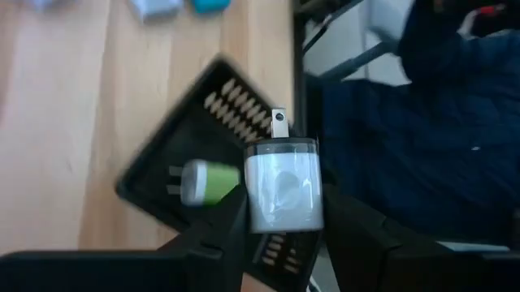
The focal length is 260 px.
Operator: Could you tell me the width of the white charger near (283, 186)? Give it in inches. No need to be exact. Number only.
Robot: 1
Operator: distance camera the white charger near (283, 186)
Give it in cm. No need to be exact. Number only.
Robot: 9
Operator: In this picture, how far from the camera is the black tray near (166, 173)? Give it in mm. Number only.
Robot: 195
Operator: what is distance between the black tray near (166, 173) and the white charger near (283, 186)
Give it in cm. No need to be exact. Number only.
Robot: 13
